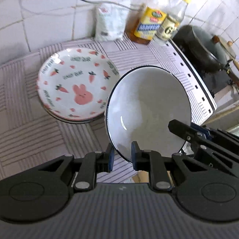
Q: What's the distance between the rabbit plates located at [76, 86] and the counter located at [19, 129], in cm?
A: 19.6 cm
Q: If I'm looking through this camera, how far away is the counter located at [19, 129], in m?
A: 0.294 m
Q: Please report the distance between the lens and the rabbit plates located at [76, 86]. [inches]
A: 13.1 in
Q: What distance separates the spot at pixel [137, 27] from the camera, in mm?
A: 399 mm
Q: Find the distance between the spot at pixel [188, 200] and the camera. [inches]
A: 1.8 in
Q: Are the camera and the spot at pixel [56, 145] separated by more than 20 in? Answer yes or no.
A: no
